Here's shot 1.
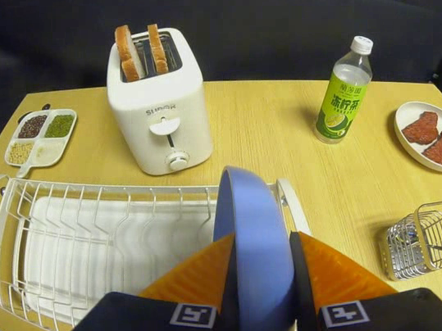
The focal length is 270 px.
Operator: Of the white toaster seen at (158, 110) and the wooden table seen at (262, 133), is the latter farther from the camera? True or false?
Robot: True.
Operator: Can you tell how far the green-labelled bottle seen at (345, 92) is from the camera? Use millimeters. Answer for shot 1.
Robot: 341
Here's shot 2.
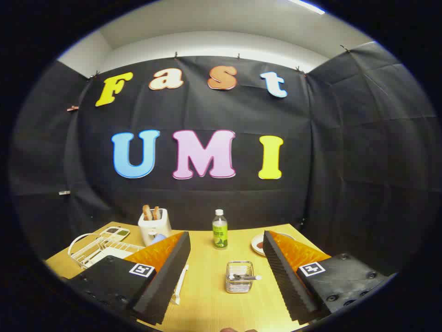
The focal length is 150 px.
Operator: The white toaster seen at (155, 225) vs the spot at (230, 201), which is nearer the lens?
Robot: white toaster seen at (155, 225)
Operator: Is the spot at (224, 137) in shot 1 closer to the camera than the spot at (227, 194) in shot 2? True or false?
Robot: True.
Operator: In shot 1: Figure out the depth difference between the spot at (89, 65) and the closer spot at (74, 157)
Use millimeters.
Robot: 106
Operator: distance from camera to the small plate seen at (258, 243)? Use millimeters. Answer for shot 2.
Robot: 569
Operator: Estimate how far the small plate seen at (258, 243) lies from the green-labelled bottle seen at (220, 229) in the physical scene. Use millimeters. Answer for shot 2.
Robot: 206
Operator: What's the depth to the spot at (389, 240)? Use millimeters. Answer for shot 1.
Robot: 300
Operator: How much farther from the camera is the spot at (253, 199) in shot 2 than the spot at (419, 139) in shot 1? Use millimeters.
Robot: 442
